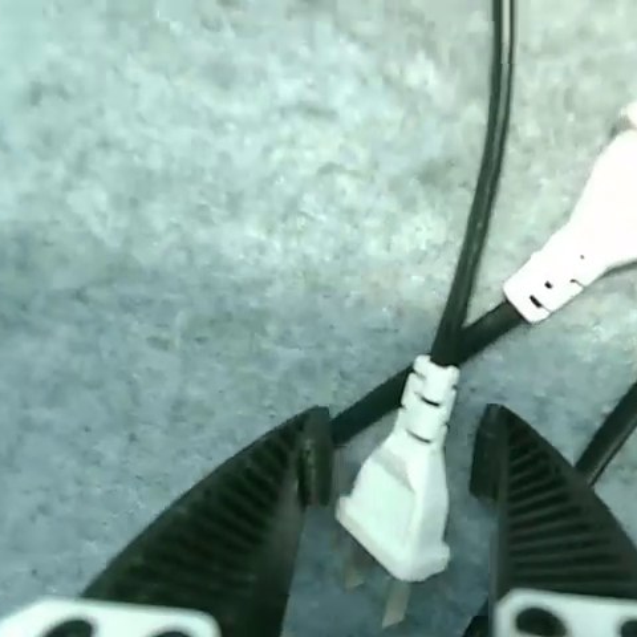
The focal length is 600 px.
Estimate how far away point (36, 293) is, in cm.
12.2
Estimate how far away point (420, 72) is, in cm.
10.4
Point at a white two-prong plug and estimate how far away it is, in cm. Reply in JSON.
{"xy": [394, 510], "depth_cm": 11.1}
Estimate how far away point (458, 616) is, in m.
0.134
